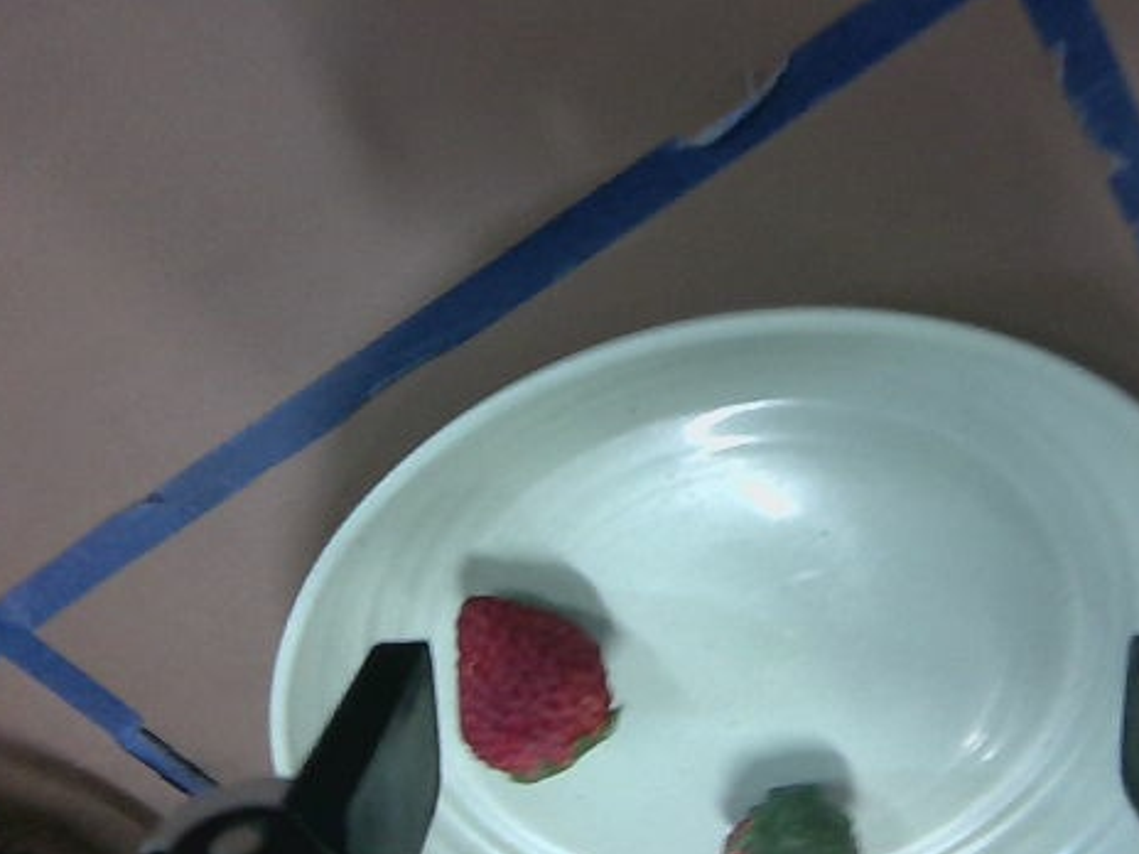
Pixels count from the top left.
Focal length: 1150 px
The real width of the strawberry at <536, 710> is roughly 2.8 centimeters.
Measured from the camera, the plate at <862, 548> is 23.5 centimeters away.
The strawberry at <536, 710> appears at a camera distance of 22.1 centimeters.
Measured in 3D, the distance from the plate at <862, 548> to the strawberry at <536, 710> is 7.3 centimeters.
